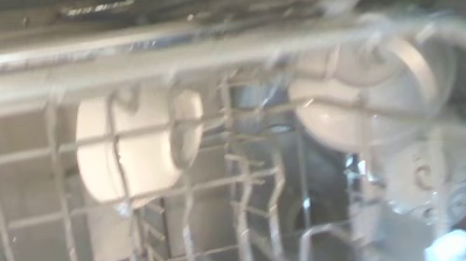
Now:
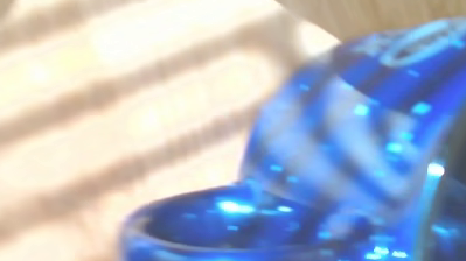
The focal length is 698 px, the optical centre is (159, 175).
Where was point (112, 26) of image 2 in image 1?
out of view
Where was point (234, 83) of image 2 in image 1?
out of view
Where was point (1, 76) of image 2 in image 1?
out of view
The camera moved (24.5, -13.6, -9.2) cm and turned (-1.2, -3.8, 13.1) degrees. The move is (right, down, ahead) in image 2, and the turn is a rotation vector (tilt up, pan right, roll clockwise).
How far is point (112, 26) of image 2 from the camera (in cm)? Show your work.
Same point in image 1: out of view, so can't triangulate
Depth by eye ≈ 18.4 cm
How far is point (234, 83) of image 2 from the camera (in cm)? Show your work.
Same point in image 1: out of view, so can't triangulate
Depth by eye ≈ 19.6 cm
